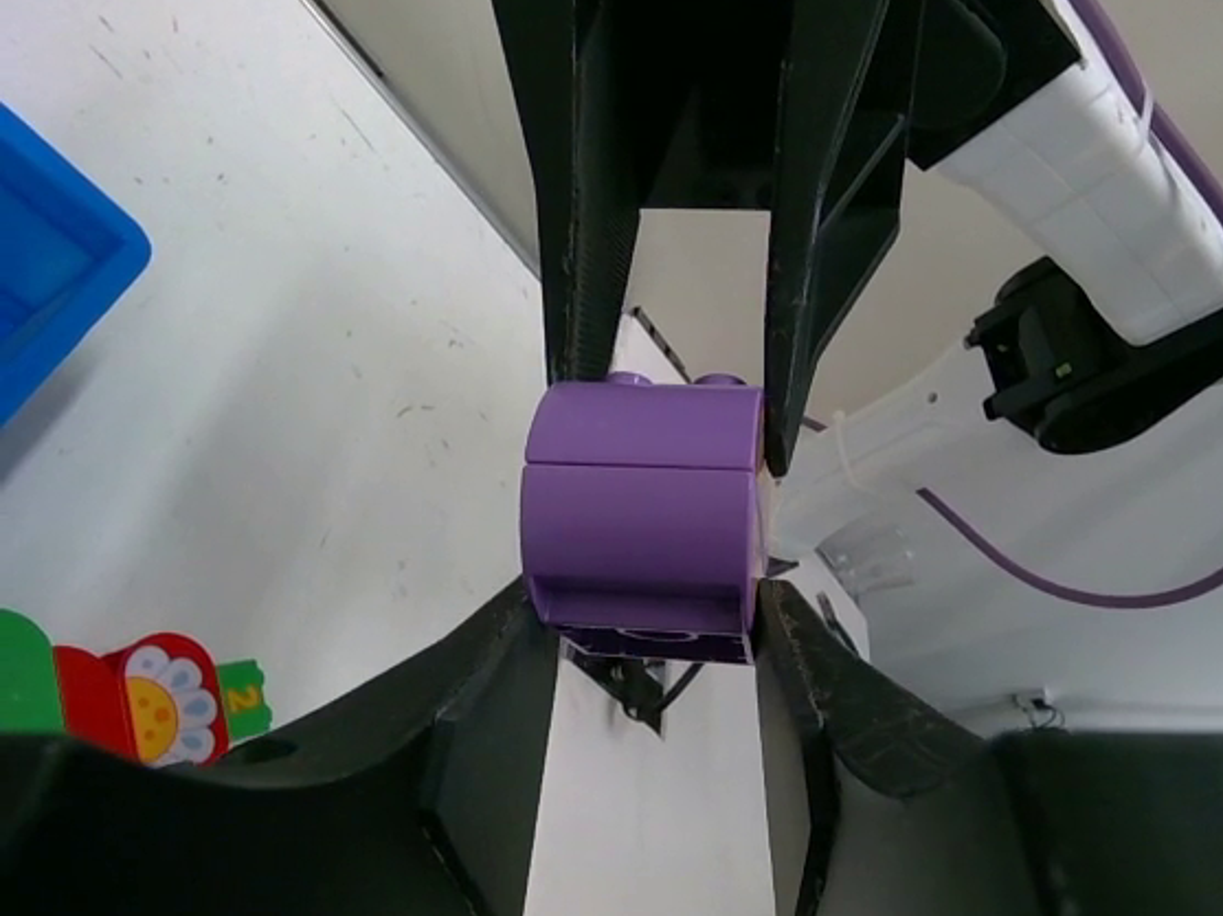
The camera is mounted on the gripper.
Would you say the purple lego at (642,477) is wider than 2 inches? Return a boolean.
false

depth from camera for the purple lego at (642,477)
4.6 inches

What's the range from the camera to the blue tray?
12.4 inches

